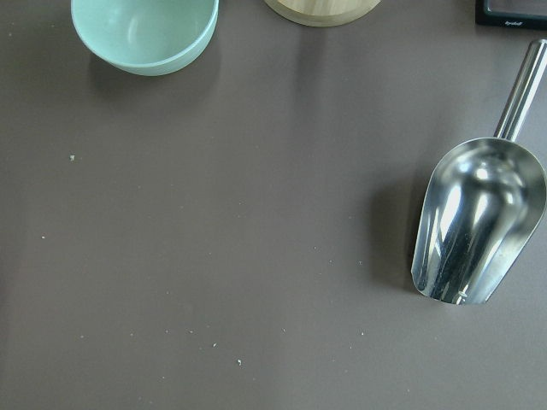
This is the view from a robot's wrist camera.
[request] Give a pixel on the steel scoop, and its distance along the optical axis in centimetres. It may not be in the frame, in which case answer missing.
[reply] (475, 231), 34 cm
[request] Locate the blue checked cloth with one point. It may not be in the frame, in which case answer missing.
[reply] missing
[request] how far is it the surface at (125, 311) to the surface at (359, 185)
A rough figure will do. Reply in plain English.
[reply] In the real scene, the surface at (125, 311) and the surface at (359, 185) are separated by 25 cm, point to point.
